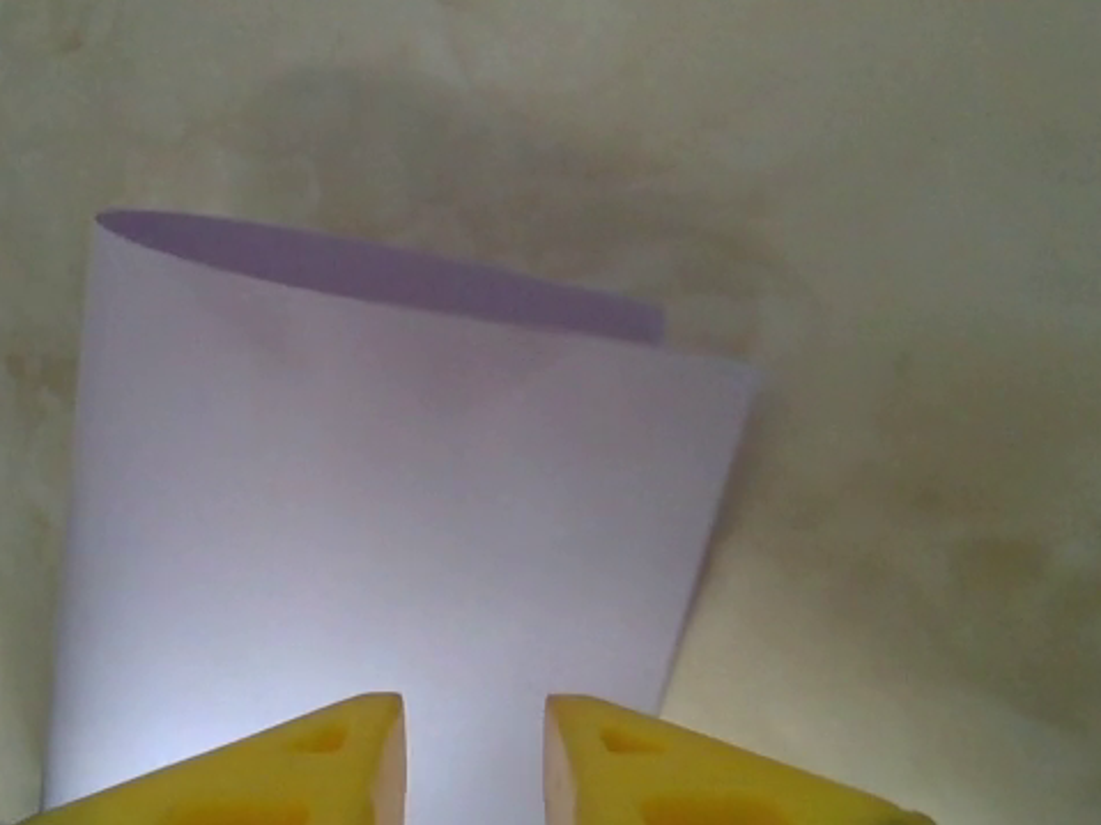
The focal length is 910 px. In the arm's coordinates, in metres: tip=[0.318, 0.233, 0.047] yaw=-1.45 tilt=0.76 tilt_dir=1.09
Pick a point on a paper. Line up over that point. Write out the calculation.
Paper: at (534, 520)
Spot straight below the gripper: (615, 662)
Offset right in the image ≈ -0.008 m
Offset up in the image ≈ 0.018 m
Image right, in the arm's axes = (cos(yaw), sin(yaw)) = (cos(-1.45), sin(-1.45)) = (0.121, -0.993)
Image up, in the arm's axes = (-sin(yaw), cos(yaw)) = (0.993, 0.121)
Move = offset right × image right + offset up × image up = -0.008 × (0.121, -0.993) + 0.018 × (0.993, 0.121) = (0.017, 0.010) m
Goal = tip + move = (0.318, 0.233) + (0.017, 0.010) = (0.335, 0.243) m
Length of the move = √(0.017² + 0.010²) = 0.01972 m
Lined up before the move (within 0.02 m)? 0.01972 < 0.02, so yes
